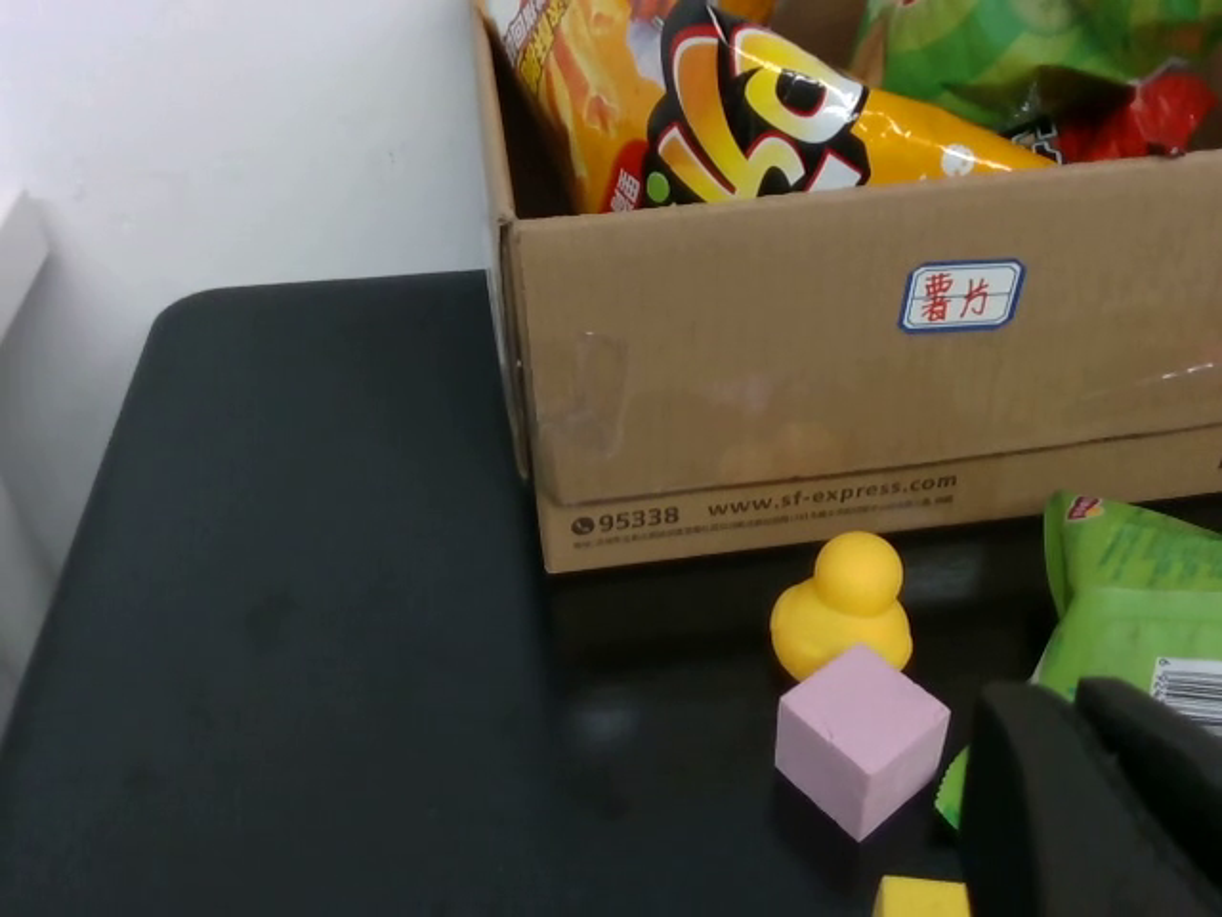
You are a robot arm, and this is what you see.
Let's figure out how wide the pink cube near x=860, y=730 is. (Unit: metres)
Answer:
I'd put it at 0.048 metres.
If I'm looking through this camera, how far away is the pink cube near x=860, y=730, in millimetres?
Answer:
Estimated at 350 millimetres.
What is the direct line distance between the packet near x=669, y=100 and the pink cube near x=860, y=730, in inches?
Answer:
Roughly 8.1 inches.
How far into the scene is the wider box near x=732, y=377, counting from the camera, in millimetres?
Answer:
It's 384 millimetres away.
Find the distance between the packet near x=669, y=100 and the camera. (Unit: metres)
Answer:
About 0.366 metres from the camera.
